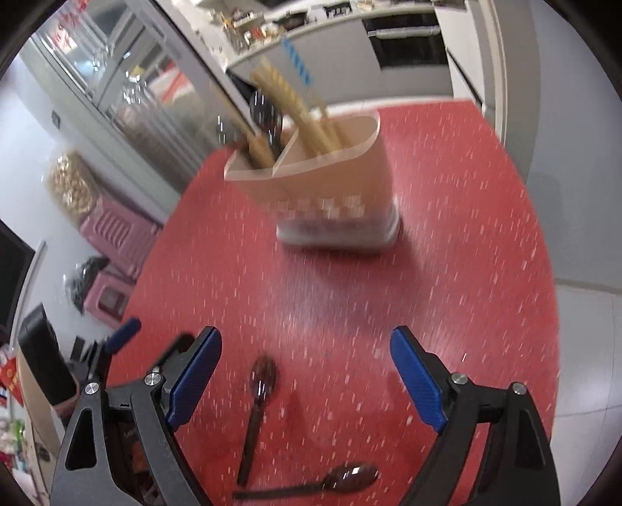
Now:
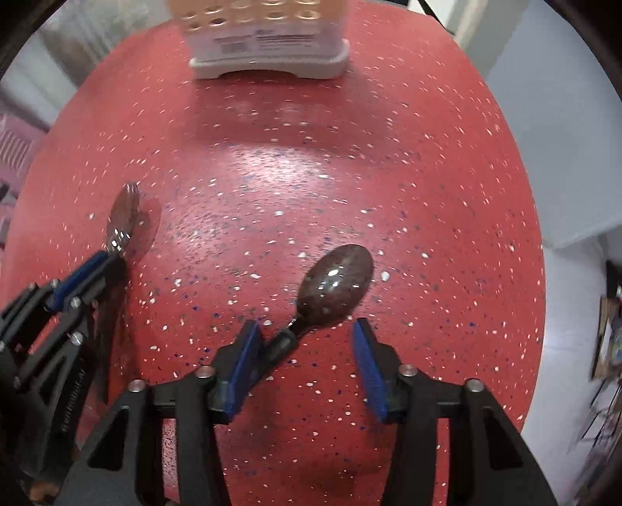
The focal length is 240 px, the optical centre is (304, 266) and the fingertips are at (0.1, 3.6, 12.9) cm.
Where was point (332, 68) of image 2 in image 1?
[387, 244]
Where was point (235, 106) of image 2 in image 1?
[317, 282]
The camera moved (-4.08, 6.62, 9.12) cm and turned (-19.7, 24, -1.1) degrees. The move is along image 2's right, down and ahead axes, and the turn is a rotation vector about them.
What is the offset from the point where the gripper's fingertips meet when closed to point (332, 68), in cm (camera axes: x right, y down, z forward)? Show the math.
In image 1: (387, 244)
Lens distortion: too large to triangulate
Depth by eye ≈ 16.0 cm
Right of the camera ≈ 2.5 cm
Down from the camera ≈ -17.8 cm
Offset = (right, down, depth) − fingertips = (2.5, -17.8, 16.0) − (0.1, 3.6, 12.9) = (2.4, -21.4, 3.1) cm
Between the fingers? no
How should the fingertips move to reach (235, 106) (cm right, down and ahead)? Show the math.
In image 1: (317, 282)
Lens distortion: too large to triangulate
Depth by eye ≈ 17.3 cm
Right of the camera ≈ -6.2 cm
Down from the camera ≈ -14.3 cm
Offset = (right, down, depth) − fingertips = (-6.2, -14.3, 17.3) − (0.1, 3.6, 12.9) = (-6.3, -17.9, 4.4) cm
Between the fingers? no
